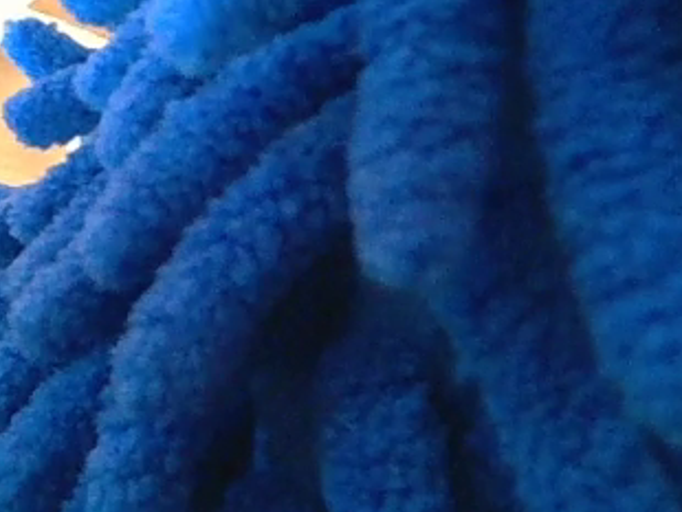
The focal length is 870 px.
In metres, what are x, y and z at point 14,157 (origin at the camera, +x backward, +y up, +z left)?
(-0.556, 0.066, 0.217)

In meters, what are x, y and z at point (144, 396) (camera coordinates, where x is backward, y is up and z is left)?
(-0.061, -0.010, 0.014)

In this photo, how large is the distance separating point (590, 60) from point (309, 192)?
0.021 meters

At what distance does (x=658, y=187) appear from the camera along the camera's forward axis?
4.4 cm

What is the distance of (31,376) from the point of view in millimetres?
71

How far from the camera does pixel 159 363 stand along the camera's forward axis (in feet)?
0.200

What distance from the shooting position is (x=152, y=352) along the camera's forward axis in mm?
61

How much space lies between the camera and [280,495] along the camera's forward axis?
65 millimetres

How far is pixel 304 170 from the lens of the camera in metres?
0.060

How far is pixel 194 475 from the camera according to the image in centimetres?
6.3

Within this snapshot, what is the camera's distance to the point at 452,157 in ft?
0.153

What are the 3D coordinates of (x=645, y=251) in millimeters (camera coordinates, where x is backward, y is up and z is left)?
(-43, 0, -14)

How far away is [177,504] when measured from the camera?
0.205 ft

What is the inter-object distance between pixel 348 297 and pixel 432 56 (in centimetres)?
1.8
